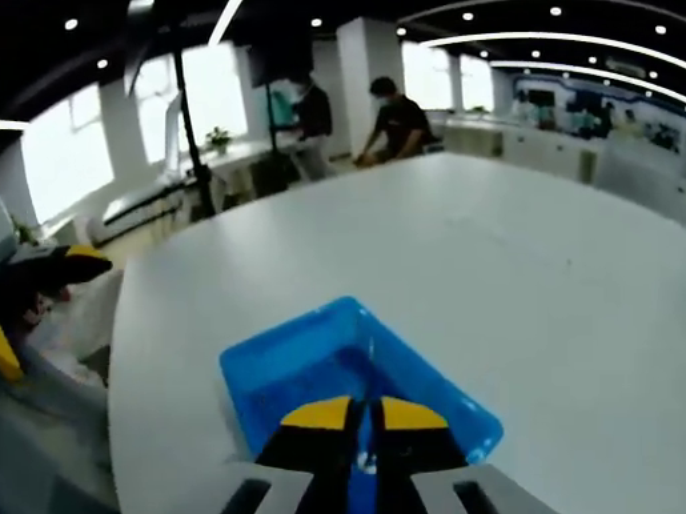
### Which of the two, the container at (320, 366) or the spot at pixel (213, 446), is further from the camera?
container at (320, 366)

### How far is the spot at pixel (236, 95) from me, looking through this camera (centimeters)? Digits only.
345.9

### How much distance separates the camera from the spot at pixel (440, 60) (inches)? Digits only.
174.6

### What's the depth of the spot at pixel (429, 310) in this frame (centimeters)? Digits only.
29.2

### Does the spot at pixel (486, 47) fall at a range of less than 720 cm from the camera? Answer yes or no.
yes

